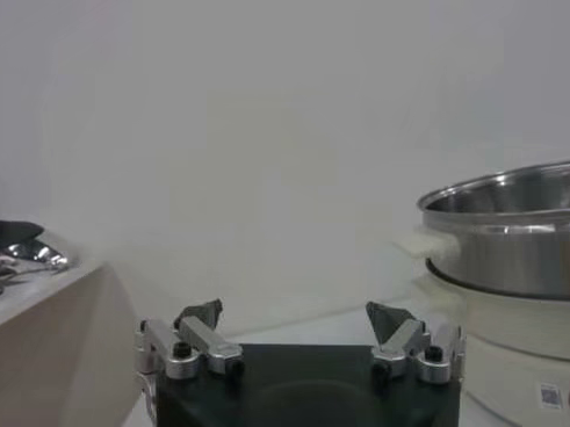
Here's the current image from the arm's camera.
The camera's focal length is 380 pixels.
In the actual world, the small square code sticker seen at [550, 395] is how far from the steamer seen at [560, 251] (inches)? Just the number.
5.4
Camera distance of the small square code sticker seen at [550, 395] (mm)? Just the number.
333
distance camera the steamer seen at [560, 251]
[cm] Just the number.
29.7
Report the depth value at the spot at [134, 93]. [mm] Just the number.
678
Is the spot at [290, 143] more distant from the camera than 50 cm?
yep
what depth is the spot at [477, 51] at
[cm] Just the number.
66.7
